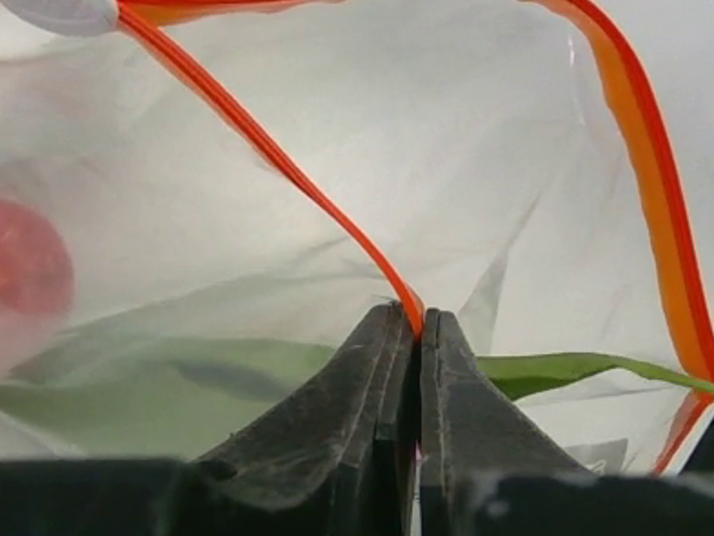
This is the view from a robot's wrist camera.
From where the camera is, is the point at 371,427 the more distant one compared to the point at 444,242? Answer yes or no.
No
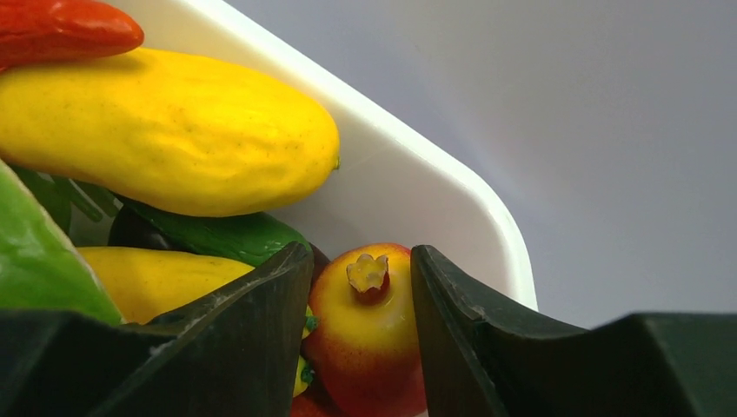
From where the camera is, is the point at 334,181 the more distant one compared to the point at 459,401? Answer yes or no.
Yes
